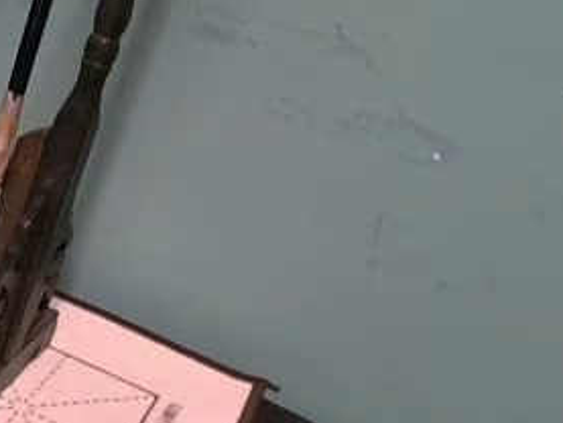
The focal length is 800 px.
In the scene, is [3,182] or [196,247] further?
[196,247]

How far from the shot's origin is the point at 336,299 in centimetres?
41.7

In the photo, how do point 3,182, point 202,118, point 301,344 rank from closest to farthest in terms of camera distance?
1. point 3,182
2. point 202,118
3. point 301,344

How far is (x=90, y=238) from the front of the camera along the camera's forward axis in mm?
425

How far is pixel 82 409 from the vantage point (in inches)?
13.74

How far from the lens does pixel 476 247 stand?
1.314 ft

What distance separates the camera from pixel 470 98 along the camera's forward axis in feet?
1.249

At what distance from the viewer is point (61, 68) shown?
40.1 cm

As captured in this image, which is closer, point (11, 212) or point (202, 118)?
point (11, 212)

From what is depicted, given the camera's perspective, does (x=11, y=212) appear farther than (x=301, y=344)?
No

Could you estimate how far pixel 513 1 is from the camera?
1.200ft

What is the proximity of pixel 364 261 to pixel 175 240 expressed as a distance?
9.7 centimetres

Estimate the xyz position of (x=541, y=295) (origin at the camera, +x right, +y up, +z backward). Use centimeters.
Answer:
(12.3, -4.1, -40.3)

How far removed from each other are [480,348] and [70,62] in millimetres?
252

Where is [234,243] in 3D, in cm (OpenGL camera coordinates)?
(-2.5, -1.6, -41.5)

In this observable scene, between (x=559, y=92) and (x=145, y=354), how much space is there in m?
0.232

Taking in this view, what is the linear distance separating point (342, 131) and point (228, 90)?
0.058 metres

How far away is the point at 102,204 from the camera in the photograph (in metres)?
0.419

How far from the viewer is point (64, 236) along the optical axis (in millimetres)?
322

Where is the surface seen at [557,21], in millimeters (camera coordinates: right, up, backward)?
(117, 81, -366)

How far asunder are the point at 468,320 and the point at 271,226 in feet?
0.354

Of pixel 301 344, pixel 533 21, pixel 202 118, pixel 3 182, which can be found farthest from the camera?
pixel 301 344

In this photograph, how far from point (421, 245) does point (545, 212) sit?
0.188ft
